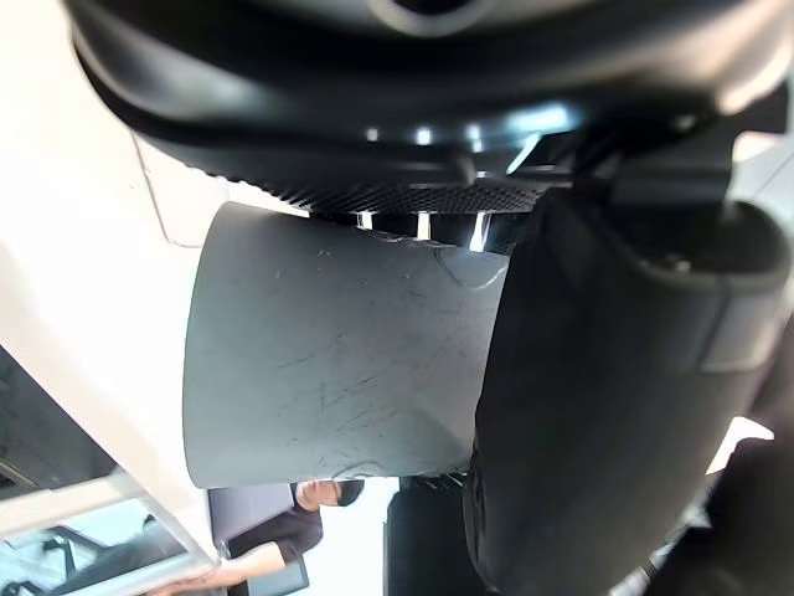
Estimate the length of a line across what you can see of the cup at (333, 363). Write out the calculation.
Physical size ≈ 5.9 cm
Edge pixels: (311, 478), (359, 230)
Apparent size = √((359 − 311)² + (478 − 230)²) = 253 px
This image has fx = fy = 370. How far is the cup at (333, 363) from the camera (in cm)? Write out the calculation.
Distance from the camera = focal length × physical size ÷ apparent size = 370 × 5.9 ÷ 253 = 8.6 cm
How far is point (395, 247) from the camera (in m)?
0.089
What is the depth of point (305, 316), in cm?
8.1
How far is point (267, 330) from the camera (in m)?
0.079
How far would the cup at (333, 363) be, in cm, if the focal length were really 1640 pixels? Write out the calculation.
Distance from the camera = focal length × physical size ÷ apparent size = 1640 × 5.9 ÷ 253 = 38.2 cm
